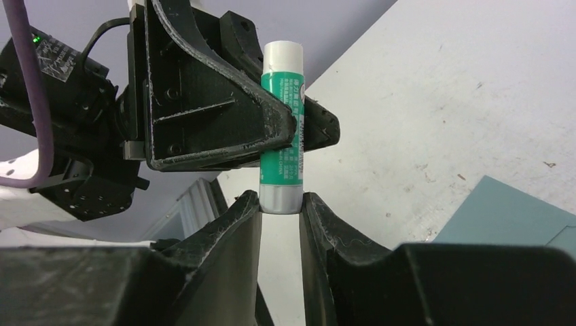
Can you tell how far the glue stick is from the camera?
That's 123 mm.
